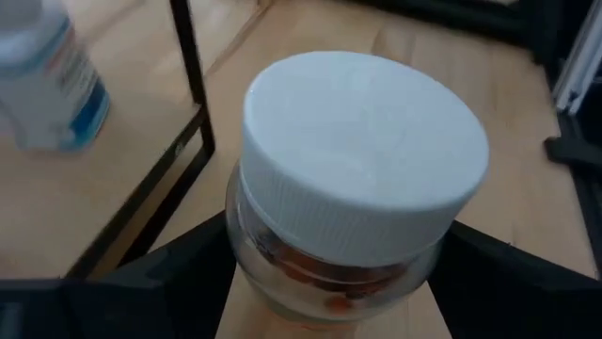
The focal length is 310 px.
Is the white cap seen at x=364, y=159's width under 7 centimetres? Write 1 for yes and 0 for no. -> 1
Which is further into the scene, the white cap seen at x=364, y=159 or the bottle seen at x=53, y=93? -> the bottle
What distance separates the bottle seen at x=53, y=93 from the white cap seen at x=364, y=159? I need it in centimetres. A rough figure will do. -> 15 centimetres
